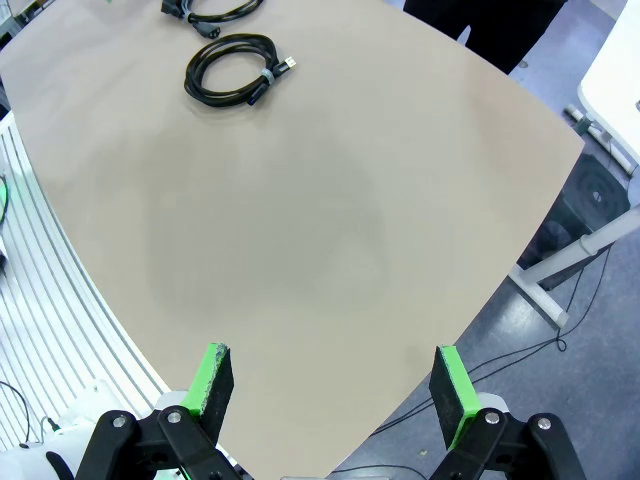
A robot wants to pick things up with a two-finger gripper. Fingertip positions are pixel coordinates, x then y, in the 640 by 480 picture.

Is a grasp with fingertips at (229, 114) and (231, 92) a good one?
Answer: Yes

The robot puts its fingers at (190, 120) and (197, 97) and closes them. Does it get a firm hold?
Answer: No

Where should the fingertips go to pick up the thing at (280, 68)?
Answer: [[258, 63], [284, 55]]

